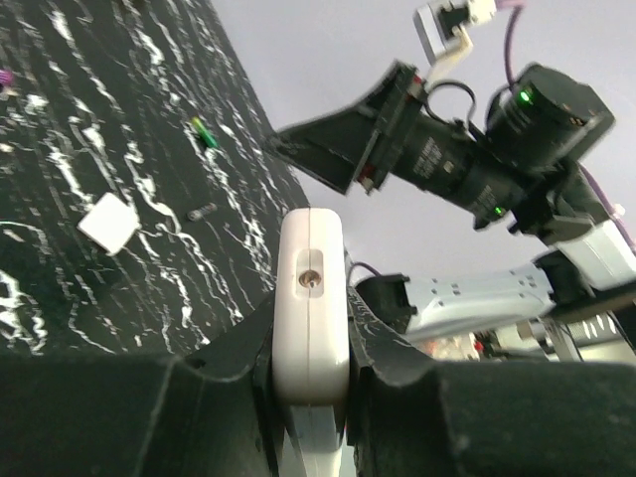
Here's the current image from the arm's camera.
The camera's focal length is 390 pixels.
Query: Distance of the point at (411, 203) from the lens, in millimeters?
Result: Depth: 796 mm.
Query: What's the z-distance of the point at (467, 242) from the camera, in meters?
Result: Depth: 0.805 m.
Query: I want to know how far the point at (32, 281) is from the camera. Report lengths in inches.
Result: It's about 9.9 in away.
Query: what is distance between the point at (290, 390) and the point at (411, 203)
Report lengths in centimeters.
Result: ~75.1 cm
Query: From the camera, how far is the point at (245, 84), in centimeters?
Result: About 68.6 cm from the camera.
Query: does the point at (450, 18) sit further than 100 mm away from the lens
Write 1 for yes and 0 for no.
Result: 1
